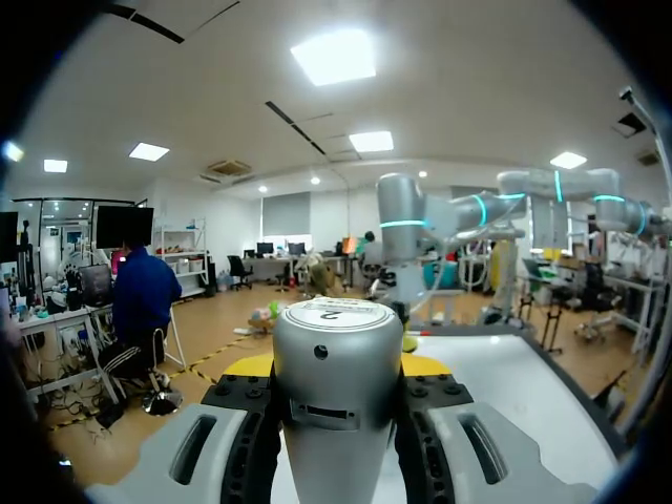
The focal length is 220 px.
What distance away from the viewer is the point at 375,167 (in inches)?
156.66

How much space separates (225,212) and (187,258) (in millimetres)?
1561

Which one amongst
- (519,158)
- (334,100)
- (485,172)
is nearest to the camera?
(334,100)

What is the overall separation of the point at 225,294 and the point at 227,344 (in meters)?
2.625

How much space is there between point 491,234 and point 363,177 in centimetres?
345.5

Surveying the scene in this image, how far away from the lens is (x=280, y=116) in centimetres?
218.3

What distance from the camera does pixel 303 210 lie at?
5.516 m

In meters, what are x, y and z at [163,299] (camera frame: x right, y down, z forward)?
(-1.125, 0.252, 1.059)

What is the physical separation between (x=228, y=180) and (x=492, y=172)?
5.673 m

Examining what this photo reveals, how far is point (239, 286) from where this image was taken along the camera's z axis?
16.962ft

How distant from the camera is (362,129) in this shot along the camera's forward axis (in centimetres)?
266.8

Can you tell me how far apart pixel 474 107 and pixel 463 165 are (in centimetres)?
183.3

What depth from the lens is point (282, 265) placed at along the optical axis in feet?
18.922

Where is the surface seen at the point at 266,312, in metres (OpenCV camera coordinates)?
(-0.904, 0.632, 2.525)

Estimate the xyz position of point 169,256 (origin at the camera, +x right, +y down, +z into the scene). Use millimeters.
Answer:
(-3462, -66, 3512)

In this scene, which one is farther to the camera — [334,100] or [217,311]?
[217,311]

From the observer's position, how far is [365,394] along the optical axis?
6.7cm

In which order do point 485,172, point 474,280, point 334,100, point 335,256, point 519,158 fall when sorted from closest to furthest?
1. point 334,100
2. point 519,158
3. point 485,172
4. point 474,280
5. point 335,256

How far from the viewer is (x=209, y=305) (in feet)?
11.541

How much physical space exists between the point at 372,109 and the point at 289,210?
3874 mm

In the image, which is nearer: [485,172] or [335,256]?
[485,172]

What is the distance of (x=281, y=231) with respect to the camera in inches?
223.67

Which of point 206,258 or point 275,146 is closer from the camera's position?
point 275,146
